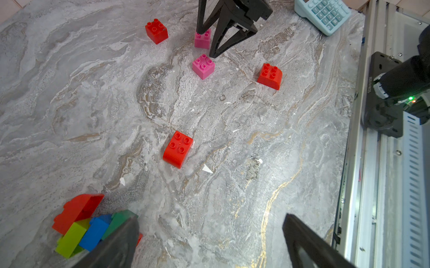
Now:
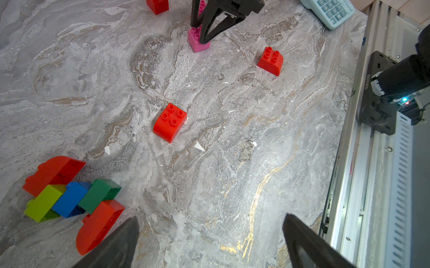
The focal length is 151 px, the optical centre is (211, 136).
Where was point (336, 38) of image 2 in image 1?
[334, 43]
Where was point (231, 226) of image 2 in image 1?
[243, 245]
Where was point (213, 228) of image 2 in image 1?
[227, 249]
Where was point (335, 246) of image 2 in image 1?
[349, 257]
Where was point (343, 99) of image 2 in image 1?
[346, 105]
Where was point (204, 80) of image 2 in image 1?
[207, 102]
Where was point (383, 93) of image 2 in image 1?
[387, 96]
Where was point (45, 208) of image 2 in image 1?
[73, 245]
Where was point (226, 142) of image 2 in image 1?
[233, 162]
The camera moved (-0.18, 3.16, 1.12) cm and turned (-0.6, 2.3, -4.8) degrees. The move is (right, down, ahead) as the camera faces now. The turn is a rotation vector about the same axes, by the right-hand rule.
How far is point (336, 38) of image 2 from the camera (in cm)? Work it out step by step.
Same point in image 1: (334, 43)
Lens distortion: small, but non-square pixels can throw off triangulation
Estimated depth: about 36.2 cm
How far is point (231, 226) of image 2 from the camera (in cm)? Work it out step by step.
Same point in image 1: (243, 245)
Lens distortion: small, but non-square pixels can throw off triangulation
Estimated depth: about 21.1 cm
